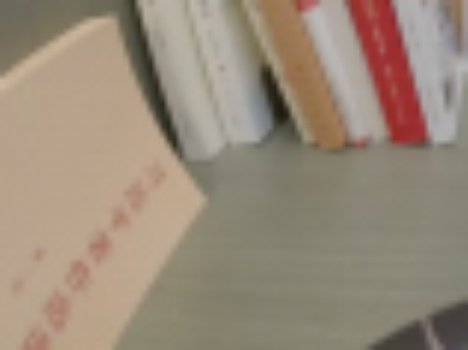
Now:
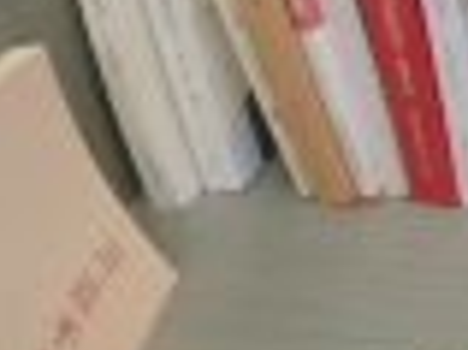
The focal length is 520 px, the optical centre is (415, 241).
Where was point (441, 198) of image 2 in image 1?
[414, 139]
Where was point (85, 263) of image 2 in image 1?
[137, 175]
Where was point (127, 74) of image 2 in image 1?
[171, 48]
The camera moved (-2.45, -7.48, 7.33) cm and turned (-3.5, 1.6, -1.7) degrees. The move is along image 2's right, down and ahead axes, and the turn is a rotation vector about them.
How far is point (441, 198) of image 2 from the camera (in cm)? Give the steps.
In image 1: (414, 139)
Lens distortion: small
Corrected for the turn = (414, 139) rotated by (3.5, -1.6, 1.7) degrees = (403, 105)
Disparity in y = 105 − 198 = -93 px
Pixels from centre = 105 − 241 = -136 px
Depth = (focal length × move down − pixels from centre × move ahead) / disparity = (520 × (-7.48) − (-136) × 7.33) / (-93) = (-3889.6 − (-996.88)) / (-93) = -2892.72 / (-93) = 31.1 cm
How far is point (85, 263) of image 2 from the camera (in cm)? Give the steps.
In image 1: (137, 175)
Lens distortion: too large to triangulate
Depth ≈ 20.8 cm
